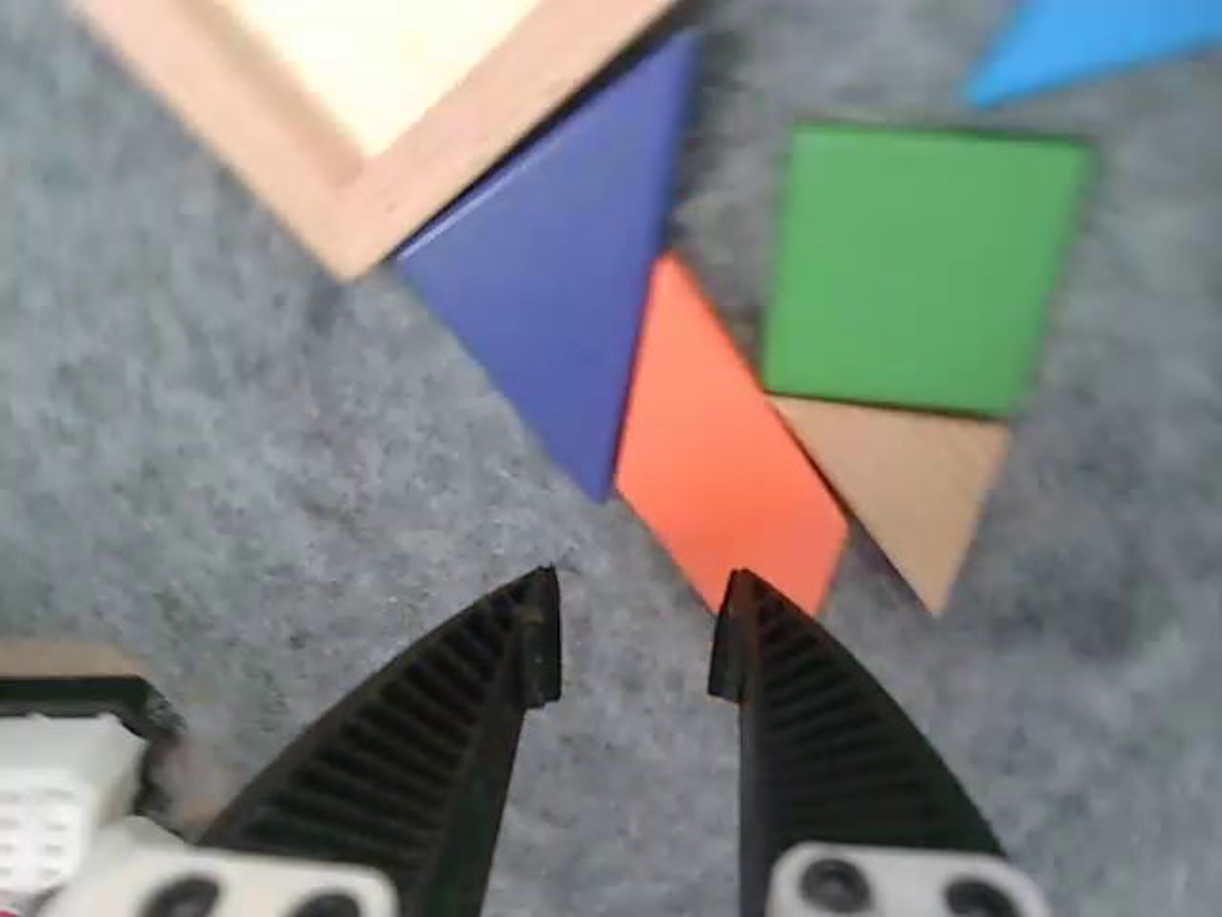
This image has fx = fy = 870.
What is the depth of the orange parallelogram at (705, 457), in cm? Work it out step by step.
Real span ≈ 2.7 cm
Endpoints: (631, 505), (776, 412)
Span in pixels = √((776 - 631)² + (505 - 412)²) = 172 px
Distance from the camera = focal length × real span / span in pixels = 870 × 2.7 / 172 = 13.7 cm
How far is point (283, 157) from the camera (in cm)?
11.2
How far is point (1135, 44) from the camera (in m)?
0.100
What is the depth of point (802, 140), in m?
0.109
